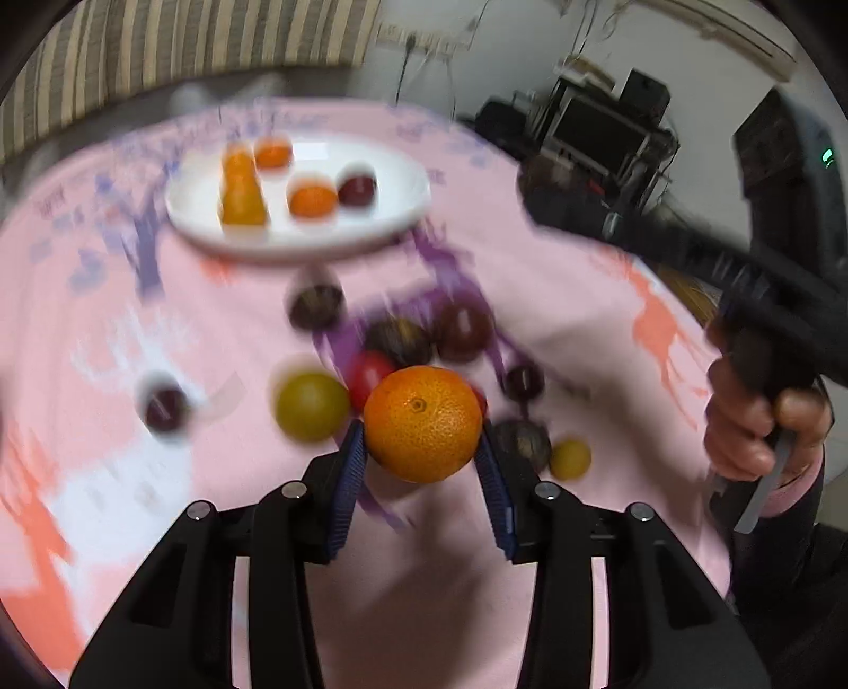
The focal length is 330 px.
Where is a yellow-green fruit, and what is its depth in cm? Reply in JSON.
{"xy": [572, 455], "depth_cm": 15.9}
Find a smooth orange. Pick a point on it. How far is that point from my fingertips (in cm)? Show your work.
Where the fingertips would meet: at (418, 434), depth: about 13.1 cm
Smooth orange: at (422, 417), depth: about 10.7 cm
Forward = object depth - fingertip depth = 10.7 - 13.1 = -2.4 cm
Right of the fingertips: about 0.1 cm
Down from the fingertips: about -1.2 cm
Distance = sqrt(forward^2 + right^2 + down^2) = sqrt((-2.4)^2 + 0.1^2 + (-1.2)^2) = 2.7 cm
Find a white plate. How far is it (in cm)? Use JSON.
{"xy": [192, 194], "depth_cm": 22.9}
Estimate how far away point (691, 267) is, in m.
0.066
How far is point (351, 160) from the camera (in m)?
0.336
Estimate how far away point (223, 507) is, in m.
0.117
